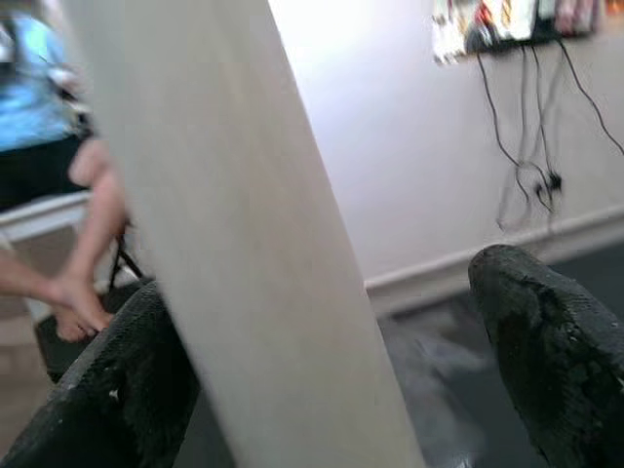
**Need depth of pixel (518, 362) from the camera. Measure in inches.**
3.0 inches

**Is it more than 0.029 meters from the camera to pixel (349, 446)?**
Yes

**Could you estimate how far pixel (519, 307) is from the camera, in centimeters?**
7.5 centimeters

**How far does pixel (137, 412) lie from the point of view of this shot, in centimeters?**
6.4 centimeters

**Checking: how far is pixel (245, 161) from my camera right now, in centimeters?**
5.8 centimeters

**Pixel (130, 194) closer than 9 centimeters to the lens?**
Yes

